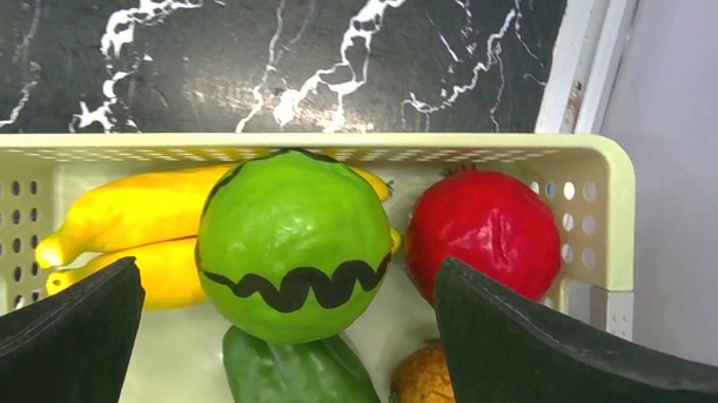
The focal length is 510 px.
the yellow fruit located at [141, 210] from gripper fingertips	12.2 cm.
